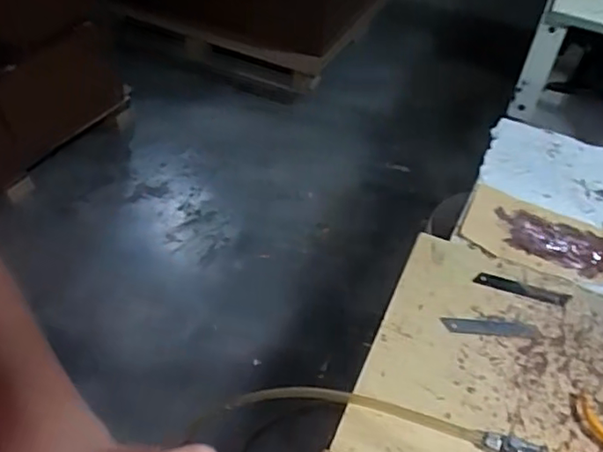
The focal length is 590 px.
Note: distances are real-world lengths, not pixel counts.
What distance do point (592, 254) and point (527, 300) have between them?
120 millimetres

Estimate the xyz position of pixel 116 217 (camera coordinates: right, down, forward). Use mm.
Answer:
(-615, -28, 1964)

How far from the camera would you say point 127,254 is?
72.72 inches

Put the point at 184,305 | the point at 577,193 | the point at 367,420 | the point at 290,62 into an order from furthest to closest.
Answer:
1. the point at 290,62
2. the point at 184,305
3. the point at 577,193
4. the point at 367,420

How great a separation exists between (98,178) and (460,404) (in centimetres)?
177.2

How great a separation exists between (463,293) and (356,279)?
1.177 meters

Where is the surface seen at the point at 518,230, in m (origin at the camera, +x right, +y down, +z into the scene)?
(0.259, 0.006, 0.703)

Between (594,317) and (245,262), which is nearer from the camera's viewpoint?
(594,317)

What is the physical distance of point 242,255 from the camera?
6.136 ft

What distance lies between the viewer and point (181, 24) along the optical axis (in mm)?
2506

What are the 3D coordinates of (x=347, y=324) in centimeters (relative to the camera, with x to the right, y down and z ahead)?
(13.6, 29.2, 175.6)

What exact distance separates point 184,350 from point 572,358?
1199mm

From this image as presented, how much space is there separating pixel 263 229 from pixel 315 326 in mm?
353

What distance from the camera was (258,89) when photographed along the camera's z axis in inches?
96.52

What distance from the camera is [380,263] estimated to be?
5.892 ft

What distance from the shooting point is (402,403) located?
52.9 cm

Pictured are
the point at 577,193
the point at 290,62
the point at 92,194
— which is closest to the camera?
the point at 577,193

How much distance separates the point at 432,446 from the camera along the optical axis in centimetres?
51.8

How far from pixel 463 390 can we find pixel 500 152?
1.277 ft

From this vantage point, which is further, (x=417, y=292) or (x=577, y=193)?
(x=577, y=193)

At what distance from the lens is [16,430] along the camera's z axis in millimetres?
298

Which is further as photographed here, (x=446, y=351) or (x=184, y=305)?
(x=184, y=305)

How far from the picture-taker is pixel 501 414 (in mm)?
536
